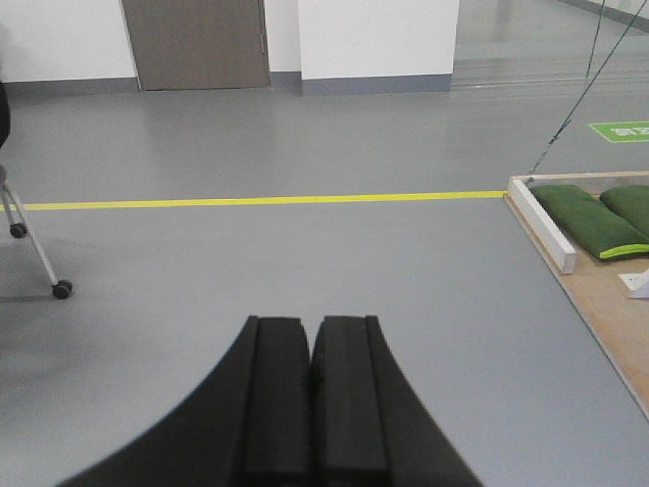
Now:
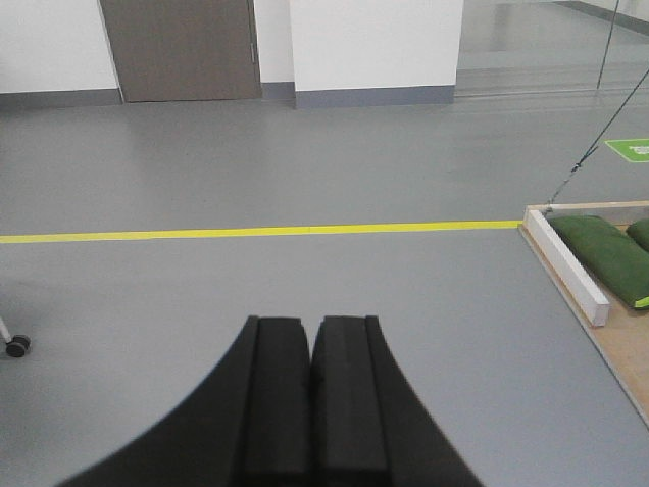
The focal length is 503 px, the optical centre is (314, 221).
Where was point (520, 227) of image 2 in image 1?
[505, 195]
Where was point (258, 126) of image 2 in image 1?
[267, 111]
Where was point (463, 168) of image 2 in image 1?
[457, 148]
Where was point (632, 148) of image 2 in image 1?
[613, 130]
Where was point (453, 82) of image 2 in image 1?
[450, 71]
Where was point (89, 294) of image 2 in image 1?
[121, 250]
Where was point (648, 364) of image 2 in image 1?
[608, 303]
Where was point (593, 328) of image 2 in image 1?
[562, 275]
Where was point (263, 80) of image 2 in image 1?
[272, 69]
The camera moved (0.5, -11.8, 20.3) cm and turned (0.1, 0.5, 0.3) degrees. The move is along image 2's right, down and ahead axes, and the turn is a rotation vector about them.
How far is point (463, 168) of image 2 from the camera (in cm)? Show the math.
Match in image 1: (457, 148)
Lens distortion: small
Corrected for the turn = (457, 148) rotated by (-0.1, -0.5, -0.3) degrees = (452, 148)
Parallax in y = 148 - 168 = -20 px
Pixels from centre = 148 - 221 = -73 px
Depth = (focal length * move down - pixels from centre * move ahead) / parallax = (503 * (-11.8) - (-73) * 20.3) / (-20) = (-5935.4 - (-1481.9)) / (-20) = -4453.5 / (-20) = 222.7 cm
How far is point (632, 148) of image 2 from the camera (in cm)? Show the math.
Match in image 1: (613, 130)
Lens distortion: small
Corrected for the turn = (613, 130) rotated by (-0.1, -0.5, -0.3) degrees = (607, 130)
Parallax in x = 607 - 632 = -25 px
Pixels from centre = 607 - 314 = 293 px
Depth = (focal length * move right - pixels from centre * move ahead) / parallax = (503 * 0.5 - 293 * 20.3) / (-25) = (251.5 - 5947.9) / (-25) = -5696.4 / (-25) = 227.9 cm
